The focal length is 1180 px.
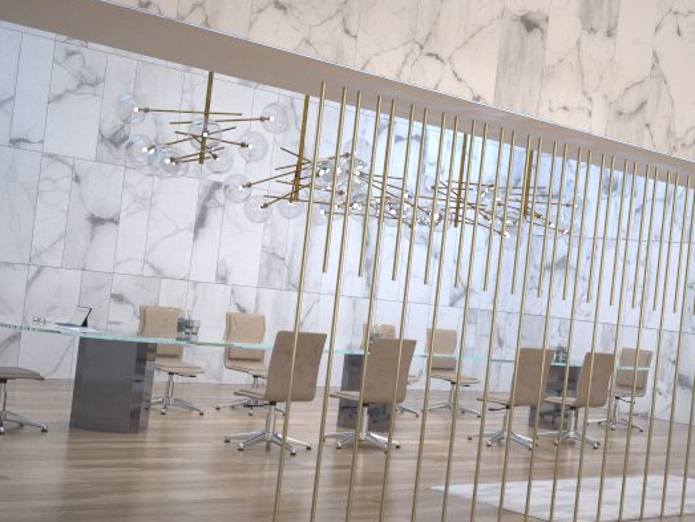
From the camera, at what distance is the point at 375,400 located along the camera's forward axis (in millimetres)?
10270

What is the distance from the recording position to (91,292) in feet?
45.6

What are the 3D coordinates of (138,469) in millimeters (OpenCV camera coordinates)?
(-1420, 1433, 8281)

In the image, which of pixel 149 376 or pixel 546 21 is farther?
pixel 149 376

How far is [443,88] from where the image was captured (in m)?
6.31

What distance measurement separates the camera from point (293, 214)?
11776 mm

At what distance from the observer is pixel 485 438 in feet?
39.1

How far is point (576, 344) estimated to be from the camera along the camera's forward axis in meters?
17.5

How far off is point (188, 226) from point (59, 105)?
2.11 meters

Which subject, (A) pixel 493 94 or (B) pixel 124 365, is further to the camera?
(B) pixel 124 365

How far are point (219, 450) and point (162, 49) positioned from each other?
4.22 meters

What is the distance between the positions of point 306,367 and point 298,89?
346cm

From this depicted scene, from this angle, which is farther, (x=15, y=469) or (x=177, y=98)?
(x=177, y=98)

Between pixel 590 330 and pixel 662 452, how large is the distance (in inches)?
202

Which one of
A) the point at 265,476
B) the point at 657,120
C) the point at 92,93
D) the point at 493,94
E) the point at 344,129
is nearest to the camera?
the point at 493,94

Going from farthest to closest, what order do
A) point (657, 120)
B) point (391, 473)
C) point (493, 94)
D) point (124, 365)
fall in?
point (124, 365)
point (391, 473)
point (657, 120)
point (493, 94)

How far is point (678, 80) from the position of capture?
7597mm

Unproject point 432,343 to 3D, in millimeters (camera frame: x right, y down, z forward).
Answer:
(487, 472, 6728)

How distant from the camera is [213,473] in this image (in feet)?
27.5

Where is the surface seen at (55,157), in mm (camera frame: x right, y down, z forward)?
(-3224, -1150, 13543)

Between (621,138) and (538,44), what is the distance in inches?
36.6

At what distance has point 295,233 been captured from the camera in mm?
15606

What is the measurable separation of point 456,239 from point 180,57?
11.4 m
